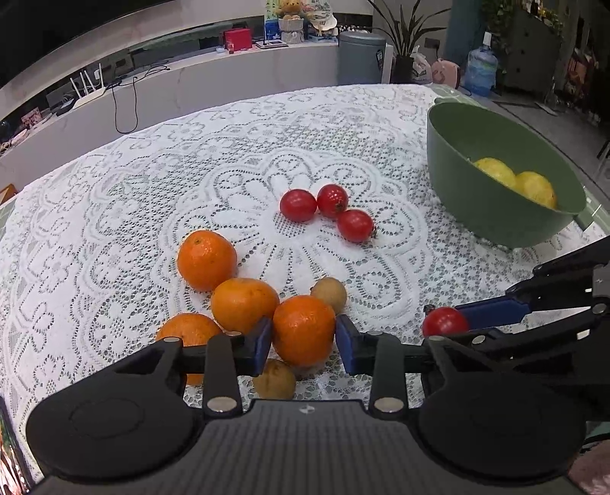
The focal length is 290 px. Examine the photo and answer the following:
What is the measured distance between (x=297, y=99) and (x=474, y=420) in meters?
0.510

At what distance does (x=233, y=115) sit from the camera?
414mm

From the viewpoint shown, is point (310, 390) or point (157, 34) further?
point (157, 34)

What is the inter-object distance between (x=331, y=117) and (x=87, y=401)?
0.439 metres

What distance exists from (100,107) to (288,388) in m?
1.582

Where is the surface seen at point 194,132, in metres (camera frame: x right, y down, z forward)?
(-0.172, -0.188, 0.384)

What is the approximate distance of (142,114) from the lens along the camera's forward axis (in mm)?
1162

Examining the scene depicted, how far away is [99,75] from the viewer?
1.005 m

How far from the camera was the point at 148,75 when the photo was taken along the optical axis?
3.522 ft

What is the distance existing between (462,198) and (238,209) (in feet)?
0.689

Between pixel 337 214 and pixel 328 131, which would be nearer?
pixel 337 214

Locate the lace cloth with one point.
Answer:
(114, 213)

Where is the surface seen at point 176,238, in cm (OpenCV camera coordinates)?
(-12.4, -1.5, 24.9)

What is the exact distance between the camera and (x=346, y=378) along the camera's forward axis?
0.174 metres

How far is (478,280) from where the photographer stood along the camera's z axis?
21.9cm

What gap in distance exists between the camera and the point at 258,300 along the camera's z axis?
0.566ft

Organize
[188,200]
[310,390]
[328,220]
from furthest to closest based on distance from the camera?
1. [188,200]
2. [328,220]
3. [310,390]

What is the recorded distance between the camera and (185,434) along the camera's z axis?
47mm
